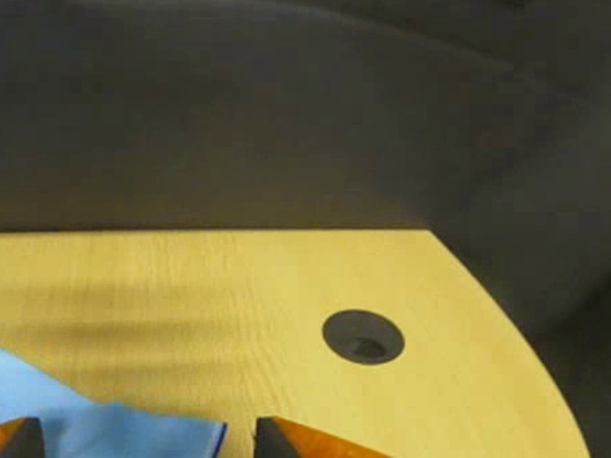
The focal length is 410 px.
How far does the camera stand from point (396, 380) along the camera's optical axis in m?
0.248

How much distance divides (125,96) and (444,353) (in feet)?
0.983

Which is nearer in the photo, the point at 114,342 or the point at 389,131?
the point at 114,342

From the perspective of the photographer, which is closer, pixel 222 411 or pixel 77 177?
pixel 222 411

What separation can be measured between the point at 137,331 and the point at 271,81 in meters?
0.203

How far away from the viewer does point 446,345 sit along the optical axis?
0.293m

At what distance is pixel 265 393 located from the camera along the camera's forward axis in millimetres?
213

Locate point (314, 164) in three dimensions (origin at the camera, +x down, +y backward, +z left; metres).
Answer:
(-0.059, -0.331, -0.010)

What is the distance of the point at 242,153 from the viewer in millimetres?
300

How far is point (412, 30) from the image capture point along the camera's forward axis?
0.808 ft

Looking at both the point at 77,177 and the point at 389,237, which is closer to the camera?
the point at 77,177

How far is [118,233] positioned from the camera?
0.315 meters

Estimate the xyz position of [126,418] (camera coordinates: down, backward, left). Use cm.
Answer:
(10.8, -17.0, 8.3)

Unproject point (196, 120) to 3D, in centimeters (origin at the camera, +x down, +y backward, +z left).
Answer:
(-8.4, -26.3, 6.8)

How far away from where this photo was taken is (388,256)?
387 mm

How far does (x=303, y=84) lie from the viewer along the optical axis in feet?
0.867

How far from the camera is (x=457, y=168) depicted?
383 millimetres

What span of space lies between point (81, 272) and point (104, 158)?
0.317ft

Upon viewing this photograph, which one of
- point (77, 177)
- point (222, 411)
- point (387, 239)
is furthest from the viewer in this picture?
point (387, 239)

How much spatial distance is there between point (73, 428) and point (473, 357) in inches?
11.33

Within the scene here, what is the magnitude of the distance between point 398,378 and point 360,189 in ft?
0.630

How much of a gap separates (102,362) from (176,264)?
114 mm

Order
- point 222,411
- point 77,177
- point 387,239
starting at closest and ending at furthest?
point 222,411
point 77,177
point 387,239
